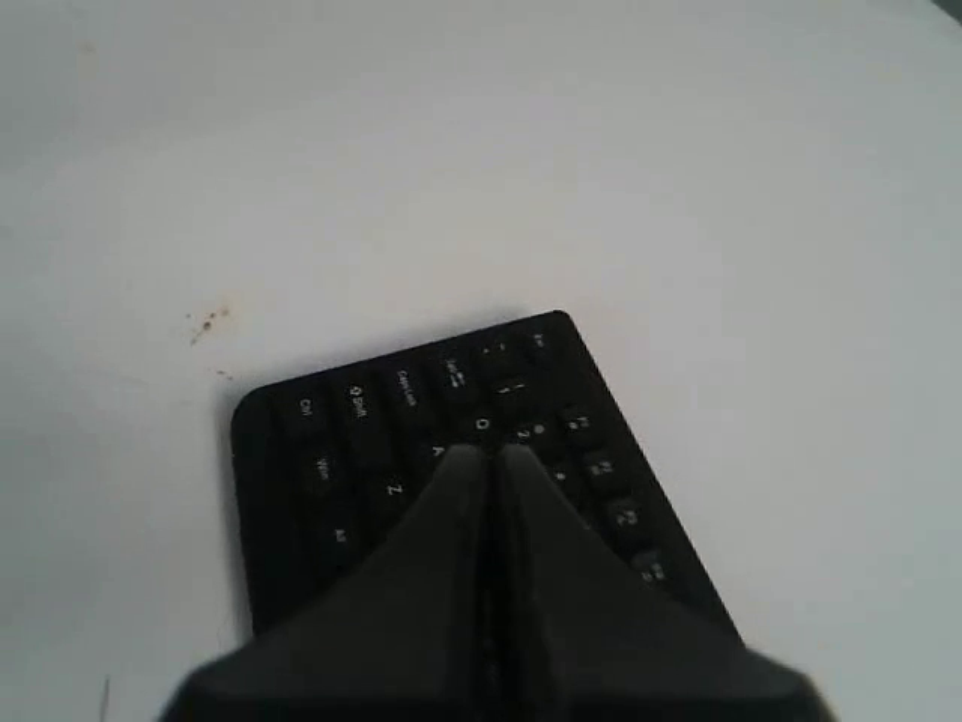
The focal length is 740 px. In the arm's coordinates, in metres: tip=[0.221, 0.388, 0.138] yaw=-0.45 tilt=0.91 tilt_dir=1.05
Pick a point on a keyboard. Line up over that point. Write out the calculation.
Keyboard: at (335, 447)
Spot straight below the gripper: (428, 668)
Gap right in the image ≈ -0.037 m
Gap up in the image ≈ 0.068 m
Image right, in the arm's axes = (cos(yaw), sin(yaw)) = (cos(-0.45), sin(-0.45)) = (0.900, -0.435)
Image up, in the arm's axes = (-sin(yaw), cos(yaw)) = (0.435, 0.900)
Move = gap right × image right + gap up × image up = -0.037 × (0.900, -0.435) + 0.068 × (0.435, 0.900) = (-0.004, 0.077) m
Goal = tip + move = (0.221, 0.388) + (-0.004, 0.077) = (0.217, 0.465) m
Distance to move = √((-0.004)² + 0.077²) = 0.077 m
Lined up to begin with (within 0.02 m)? 0.077 ≥ 0.02, so no
